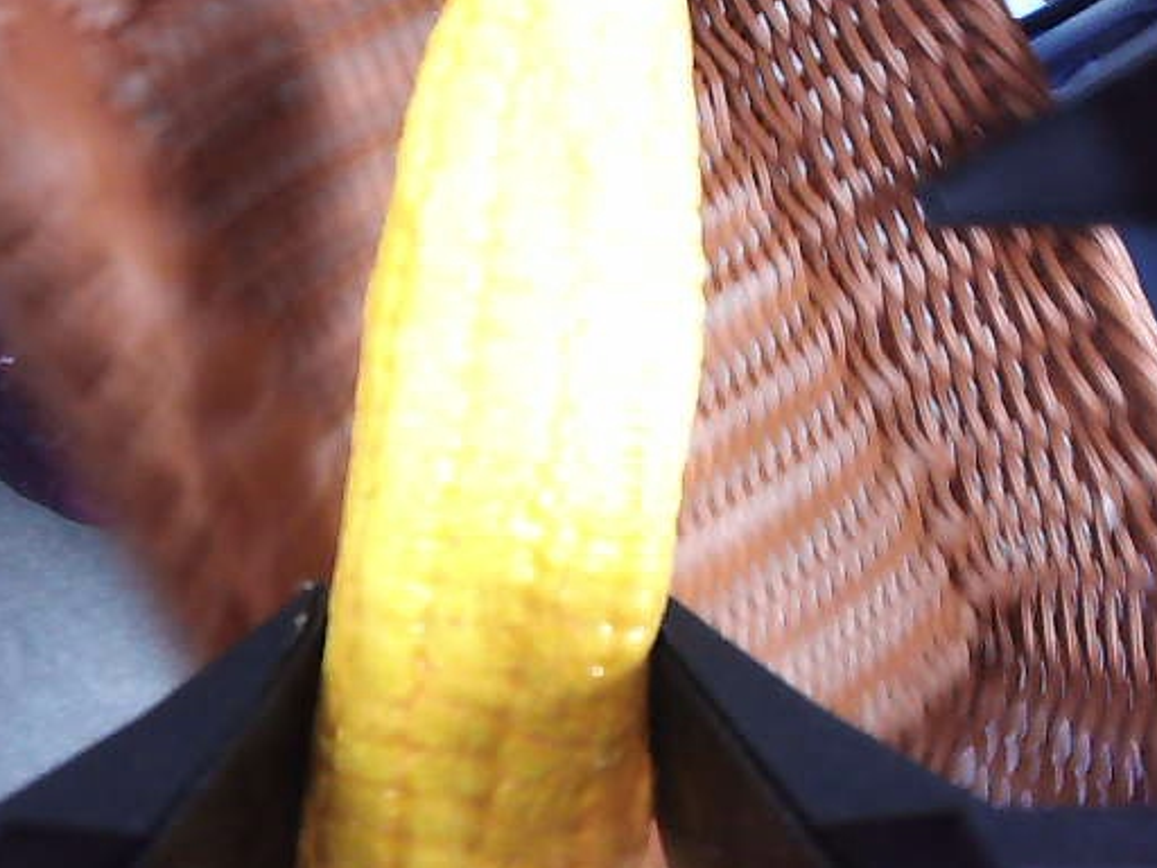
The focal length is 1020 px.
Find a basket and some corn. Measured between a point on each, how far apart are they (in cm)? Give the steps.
Basket: pixel (925, 374), depth ≈ 26.2 cm
Corn: pixel (477, 805), depth ≈ 11.3 cm
Offset across the image ≈ 12.5 cm
Depth offset = 26.2 - 11.3 = 14.9 cm
Straight-line distance = sqrt(offset across the image^2 + depth offset^2) = sqrt(12.5^2 + 14.9^2) = 19.4 cm
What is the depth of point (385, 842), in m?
0.113
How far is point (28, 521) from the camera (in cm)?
29.0
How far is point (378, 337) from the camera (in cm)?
11.8
